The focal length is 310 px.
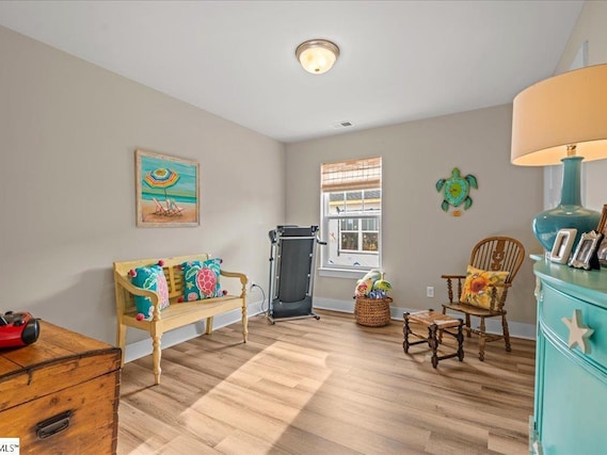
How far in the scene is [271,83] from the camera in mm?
2901

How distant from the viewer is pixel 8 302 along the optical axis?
84.1 inches

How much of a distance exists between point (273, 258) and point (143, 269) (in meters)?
1.88

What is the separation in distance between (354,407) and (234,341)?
5.26 feet

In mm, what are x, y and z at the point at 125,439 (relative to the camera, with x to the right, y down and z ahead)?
(-1012, 1207, 1777)

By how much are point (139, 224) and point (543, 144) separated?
9.94 ft

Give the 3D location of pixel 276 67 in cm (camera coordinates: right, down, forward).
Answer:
(-22, -135, 261)

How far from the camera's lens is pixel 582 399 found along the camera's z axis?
842 millimetres

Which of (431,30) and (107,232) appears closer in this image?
(431,30)

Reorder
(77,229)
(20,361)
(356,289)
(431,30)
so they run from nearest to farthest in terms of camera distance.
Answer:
(20,361)
(431,30)
(77,229)
(356,289)

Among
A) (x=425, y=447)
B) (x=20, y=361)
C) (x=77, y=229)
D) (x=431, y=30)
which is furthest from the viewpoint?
(x=77, y=229)

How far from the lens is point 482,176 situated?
138 inches

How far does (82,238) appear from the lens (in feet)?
8.32

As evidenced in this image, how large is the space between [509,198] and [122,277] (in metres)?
3.95

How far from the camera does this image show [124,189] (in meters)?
2.83

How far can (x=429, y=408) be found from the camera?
2.03 meters

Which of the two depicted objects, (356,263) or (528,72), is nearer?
(528,72)

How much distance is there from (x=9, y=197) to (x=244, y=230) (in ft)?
7.73

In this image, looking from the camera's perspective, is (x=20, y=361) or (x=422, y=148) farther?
(x=422, y=148)

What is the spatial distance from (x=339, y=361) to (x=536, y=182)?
109 inches

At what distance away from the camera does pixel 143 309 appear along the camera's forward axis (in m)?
2.58

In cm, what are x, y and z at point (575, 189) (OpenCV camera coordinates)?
(117, -17, 131)

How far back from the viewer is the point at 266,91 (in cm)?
306
